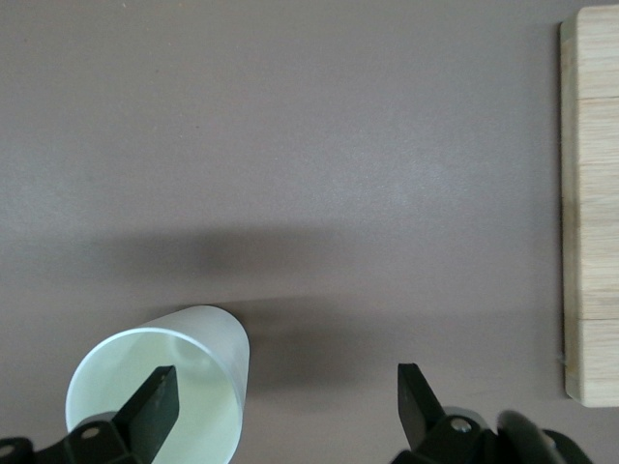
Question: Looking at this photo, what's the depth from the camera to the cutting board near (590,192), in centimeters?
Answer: About 22.0 centimeters from the camera.

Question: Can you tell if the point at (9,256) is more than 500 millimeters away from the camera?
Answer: no

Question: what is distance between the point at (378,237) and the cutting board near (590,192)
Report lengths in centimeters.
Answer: Roughly 12.7 centimeters.

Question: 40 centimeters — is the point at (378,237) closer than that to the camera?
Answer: yes

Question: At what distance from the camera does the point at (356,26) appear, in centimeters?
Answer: Its depth is about 22.8 centimeters.

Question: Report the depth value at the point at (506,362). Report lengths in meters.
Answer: Around 0.240 meters.

